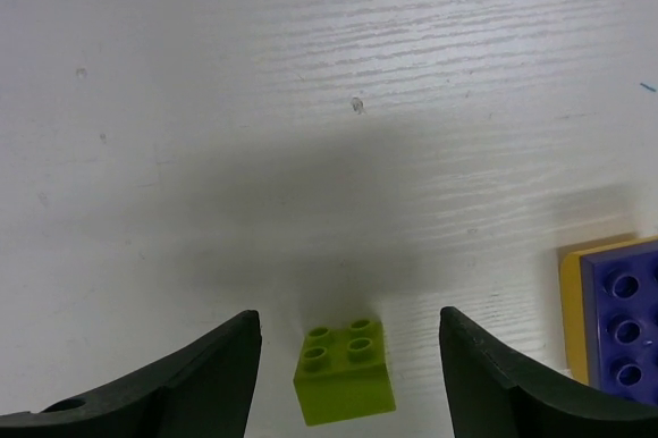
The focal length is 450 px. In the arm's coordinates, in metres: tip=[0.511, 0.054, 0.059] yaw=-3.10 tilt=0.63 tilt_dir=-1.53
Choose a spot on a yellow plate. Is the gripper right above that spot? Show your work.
Yellow plate: pixel (572, 313)
Going straight down, the gripper lands at: (351, 296)
Gap right in the picture ≈ 0.082 m
Gap up in the picture ≈ -0.006 m
Picture right, in the arm's axes = (cos(yaw), sin(yaw)) = (cos(-3.10), sin(-3.10)) = (-0.999, -0.042)
Picture up, in the arm's axes = (-sin(yaw), cos(yaw)) = (0.042, -0.999)
Move = gap right * picture right + gap up * picture up = 0.082 * (-0.999, -0.042) + (-0.006) * (0.042, -0.999) = (-0.082, 0.003) m
Goal = tip + move = (0.511, 0.054) + (-0.082, 0.003) = (0.429, 0.057) m
Length of the move = sqrt((-0.082)^2 + 0.003^2) = 0.082 m
Lined up (within 0.02 m)? 0.082 >= 0.02, so no
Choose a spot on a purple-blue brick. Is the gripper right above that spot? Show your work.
Purple-blue brick: pixel (638, 313)
Going straight down, the gripper lands at: (351, 296)
Gap right in the picture ≈ 0.094 m
Gap up in the picture ≈ 0.001 m
Picture right, in the arm's axes = (cos(yaw), sin(yaw)) = (cos(-3.10), sin(-3.10)) = (-0.999, -0.042)
Picture up, in the arm's axes = (-sin(yaw), cos(yaw)) = (0.042, -0.999)
Move = gap right * picture right + gap up * picture up = 0.094 * (-0.999, -0.042) + 0.001 * (0.042, -0.999) = (-0.094, -0.005) m
Goal = tip + move = (0.511, 0.054) + (-0.094, -0.005) = (0.417, 0.049) m
Length of the move = sqrt((-0.094)^2 + (-0.005)^2) = 0.094 m
Lined up (within 0.02 m)? 0.094 >= 0.02, so no
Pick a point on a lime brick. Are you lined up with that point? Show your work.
Lime brick: pixel (344, 370)
Going straight down, the gripper lands at: (351, 296)
Gap right in the picture ≈ -0.002 m
Gap up in the picture ≈ -0.016 m
Picture right, in the arm's axes = (cos(yaw), sin(yaw)) = (cos(-3.10), sin(-3.10)) = (-0.999, -0.042)
Picture up, in the arm's axes = (-sin(yaw), cos(yaw)) = (0.042, -0.999)
Move = gap right * picture right + gap up * picture up = -0.002 * (-0.999, -0.042) + (-0.016) * (0.042, -0.999) = (0.001, 0.016) m
Goal = tip + move = (0.511, 0.054) + (0.001, 0.016) = (0.512, 0.070) m
Length of the move = sqrt(0.001^2 + 0.016^2) = 0.016 m
Lined up (within 0.02 m)? 0.016 < 0.02, so yes
